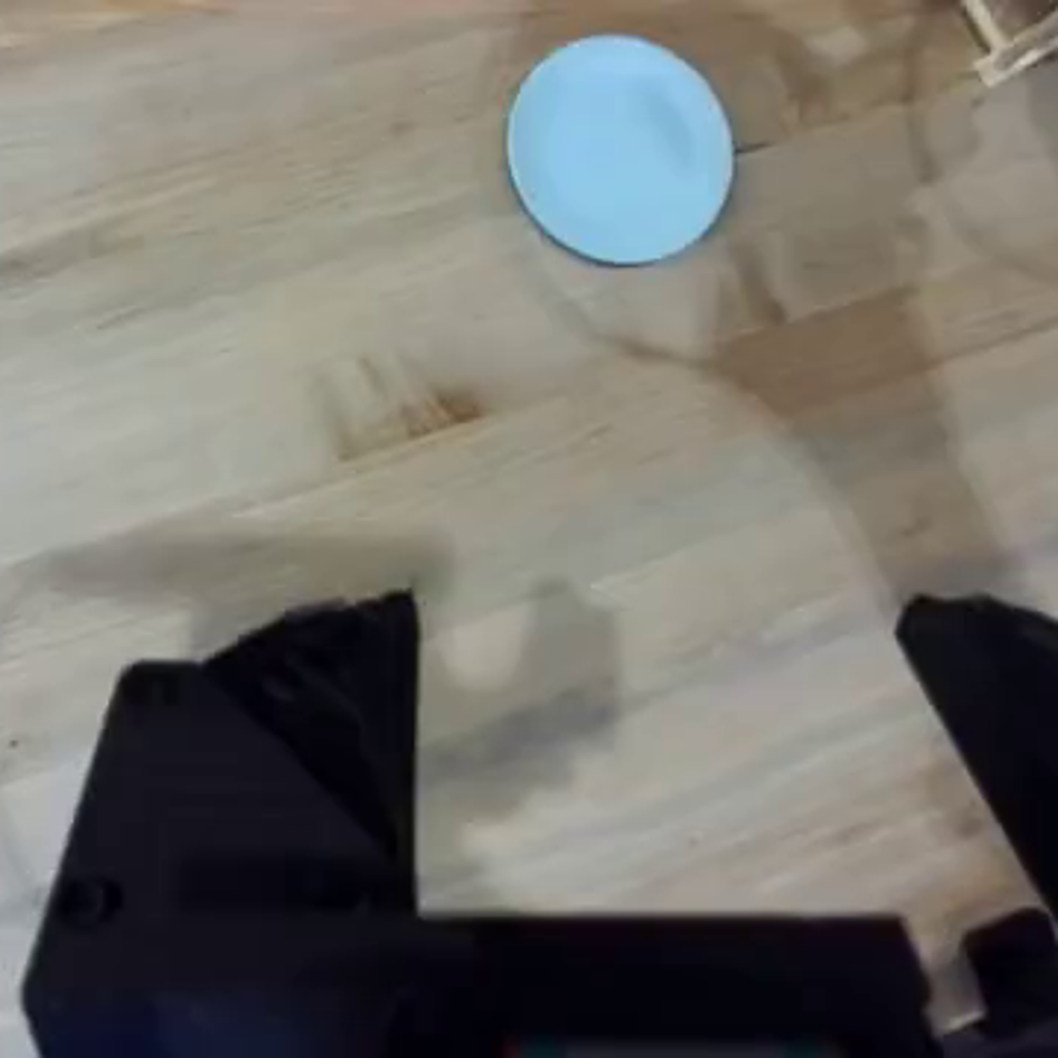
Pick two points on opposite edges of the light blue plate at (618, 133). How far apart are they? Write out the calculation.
Actual span ≈ 11.4 cm
Edge pixels: (509, 149), (733, 149)
Apparent span = 733 − 509 = 224 px
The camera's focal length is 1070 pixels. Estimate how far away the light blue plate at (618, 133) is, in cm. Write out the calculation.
Distance from the camera = focal length × actual span ÷ apparent span = 1070 × 11.4 ÷ 224 = 54.5 cm
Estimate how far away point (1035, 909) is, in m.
0.536
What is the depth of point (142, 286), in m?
0.494
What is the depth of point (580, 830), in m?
0.507
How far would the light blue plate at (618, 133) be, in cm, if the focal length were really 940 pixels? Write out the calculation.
Distance from the camera = focal length × actual span ÷ apparent span = 940 × 11.4 ÷ 224 = 47.8 cm
